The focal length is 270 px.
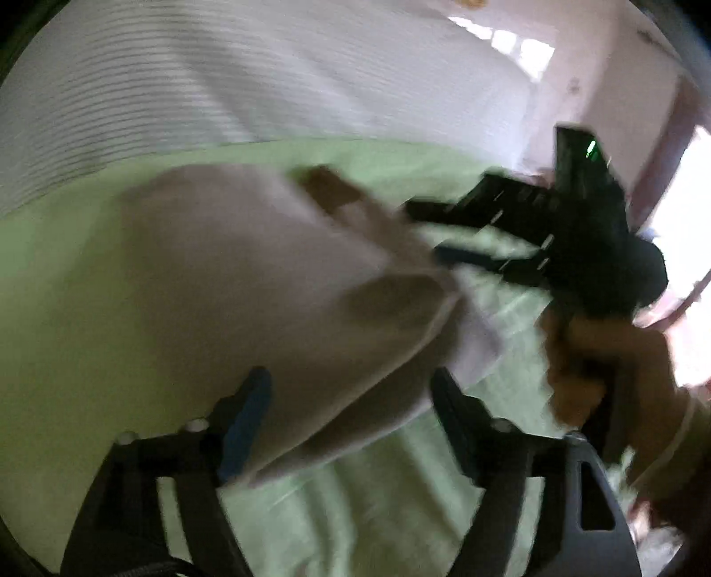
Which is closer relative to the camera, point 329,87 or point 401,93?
point 329,87

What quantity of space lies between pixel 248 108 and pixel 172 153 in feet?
0.395

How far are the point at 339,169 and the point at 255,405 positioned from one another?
36.5 cm

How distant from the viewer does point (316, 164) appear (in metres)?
0.363

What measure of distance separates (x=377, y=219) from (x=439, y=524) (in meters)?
0.302

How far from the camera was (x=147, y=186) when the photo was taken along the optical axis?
0.242m

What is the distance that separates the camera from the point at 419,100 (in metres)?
0.383

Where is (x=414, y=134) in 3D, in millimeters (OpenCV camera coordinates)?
(116, -304, 435)

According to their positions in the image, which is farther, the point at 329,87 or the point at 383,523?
the point at 329,87

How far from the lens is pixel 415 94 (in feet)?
1.214

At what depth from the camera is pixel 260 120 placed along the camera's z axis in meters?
0.311

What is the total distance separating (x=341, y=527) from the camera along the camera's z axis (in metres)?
0.150

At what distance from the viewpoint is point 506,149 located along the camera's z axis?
592 mm

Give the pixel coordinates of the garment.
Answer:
[249, 275]

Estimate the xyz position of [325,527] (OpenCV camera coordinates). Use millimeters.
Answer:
(-18, 164, 145)

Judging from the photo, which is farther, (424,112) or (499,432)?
(424,112)

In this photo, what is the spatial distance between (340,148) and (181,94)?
0.818 feet

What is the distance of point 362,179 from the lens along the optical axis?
14.79 inches
